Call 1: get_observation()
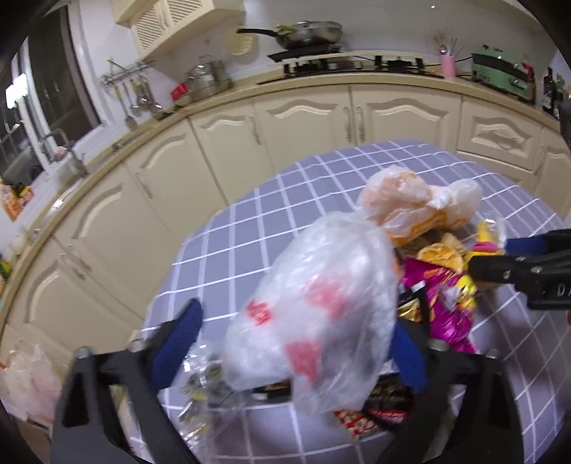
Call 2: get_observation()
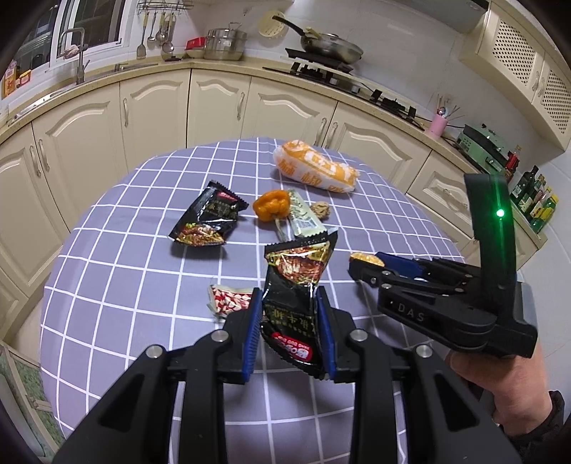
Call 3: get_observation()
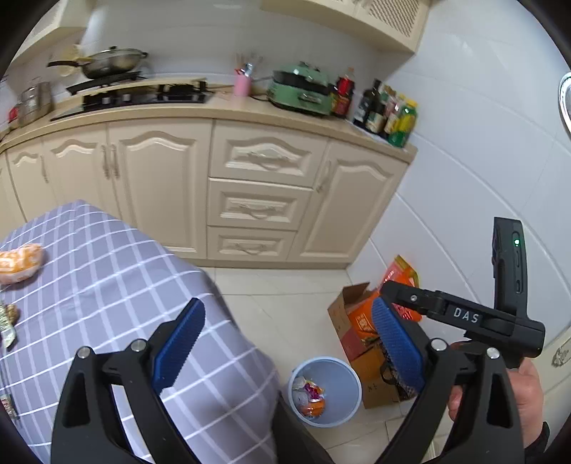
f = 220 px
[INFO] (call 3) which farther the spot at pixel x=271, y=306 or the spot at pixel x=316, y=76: the spot at pixel x=271, y=306
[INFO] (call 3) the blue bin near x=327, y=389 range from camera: 0.710 meters
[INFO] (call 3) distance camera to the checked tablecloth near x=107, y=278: 0.190 meters
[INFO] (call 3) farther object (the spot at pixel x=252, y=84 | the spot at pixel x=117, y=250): the spot at pixel x=252, y=84
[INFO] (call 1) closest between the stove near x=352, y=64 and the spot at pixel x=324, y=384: the spot at pixel x=324, y=384
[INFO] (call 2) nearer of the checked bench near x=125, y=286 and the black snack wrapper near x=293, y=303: the black snack wrapper
